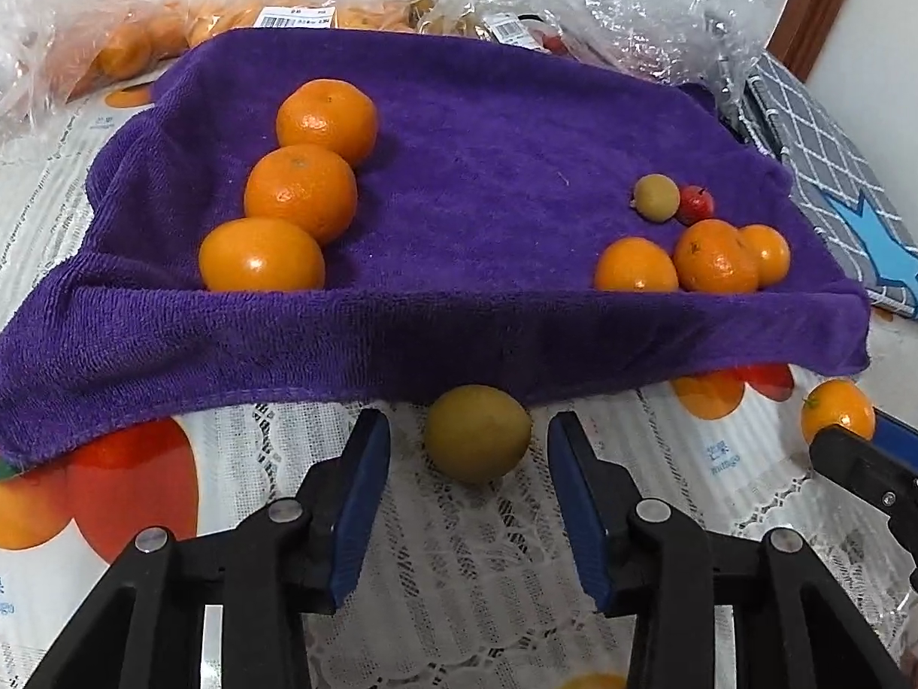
grip width for the yellow-green round fruit at column 477, row 433 = 2.7 centimetres
the purple towel at column 503, row 168 distance from the small red fruit at column 699, row 198 = 10.6 centimetres
the yellow-green round fruit at column 477, row 433 range from camera = 11.0 centimetres
distance camera to the small red fruit at column 699, row 198 = 22.0 centimetres
